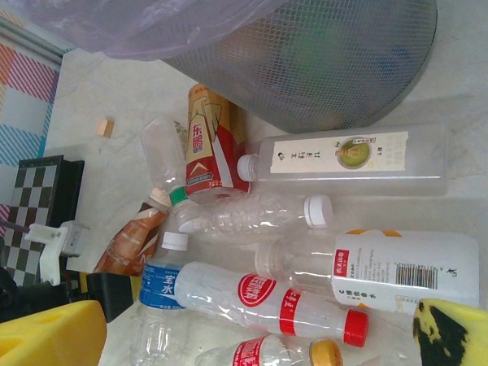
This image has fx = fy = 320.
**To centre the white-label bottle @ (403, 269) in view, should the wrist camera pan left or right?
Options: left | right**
right

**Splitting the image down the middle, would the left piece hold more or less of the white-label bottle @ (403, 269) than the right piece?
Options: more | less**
less

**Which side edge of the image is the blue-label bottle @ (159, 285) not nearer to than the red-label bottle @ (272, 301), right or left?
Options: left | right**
right

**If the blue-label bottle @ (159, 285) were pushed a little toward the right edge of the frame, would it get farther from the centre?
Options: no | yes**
no

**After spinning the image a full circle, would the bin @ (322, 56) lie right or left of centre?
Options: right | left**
right

